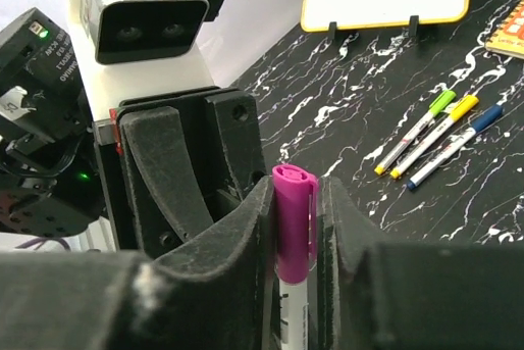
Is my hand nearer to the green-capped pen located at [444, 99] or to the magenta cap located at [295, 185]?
the magenta cap
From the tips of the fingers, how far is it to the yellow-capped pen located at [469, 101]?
15.2 inches
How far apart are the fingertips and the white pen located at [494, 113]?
14.6 inches
